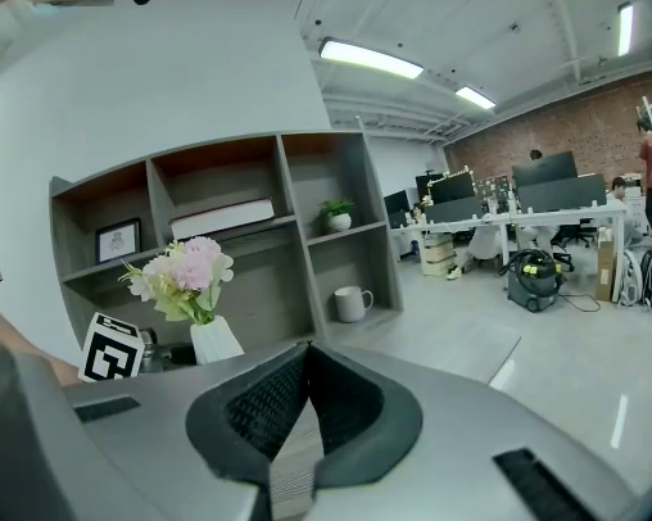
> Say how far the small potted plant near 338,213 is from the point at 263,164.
26.7 centimetres
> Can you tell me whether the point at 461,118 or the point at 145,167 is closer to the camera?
The point at 145,167
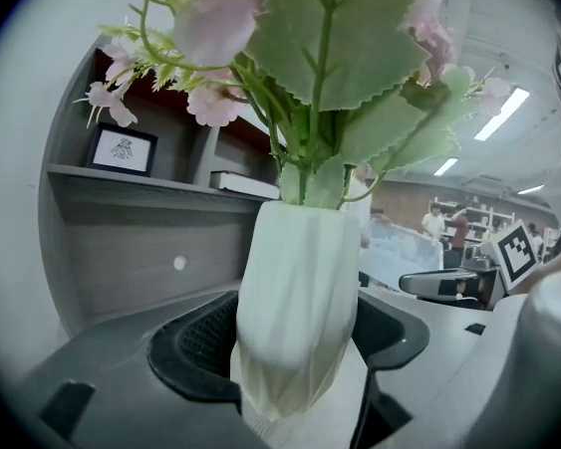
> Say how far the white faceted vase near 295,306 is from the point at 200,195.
44.4 centimetres
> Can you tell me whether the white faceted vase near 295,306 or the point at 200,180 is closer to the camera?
The white faceted vase near 295,306
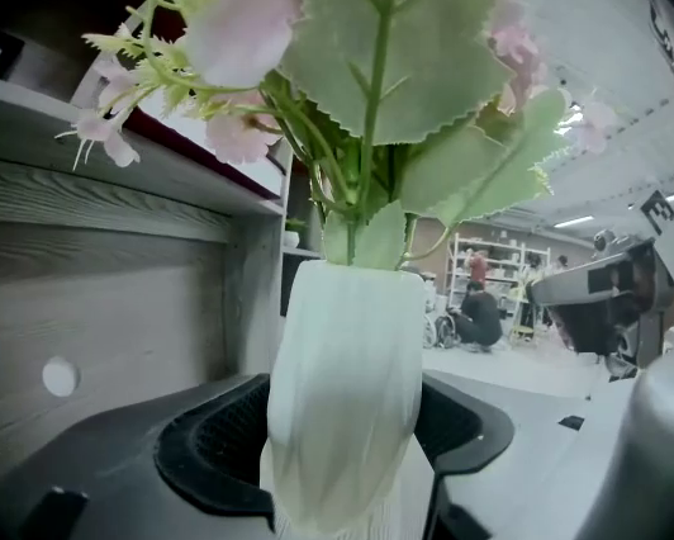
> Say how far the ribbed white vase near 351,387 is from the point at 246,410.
5.2 centimetres
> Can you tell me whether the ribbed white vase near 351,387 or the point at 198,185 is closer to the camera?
The ribbed white vase near 351,387
